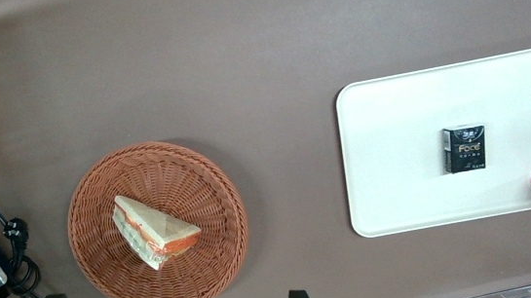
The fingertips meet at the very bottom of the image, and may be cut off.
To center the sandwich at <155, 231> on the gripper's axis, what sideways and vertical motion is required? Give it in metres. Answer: The in-plane displacement from the gripper axis to the sandwich at <155, 231> amounts to 0.090 metres to the left and 0.096 metres down.
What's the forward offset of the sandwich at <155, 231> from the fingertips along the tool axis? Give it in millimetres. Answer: The sandwich at <155, 231>: 375 millimetres.
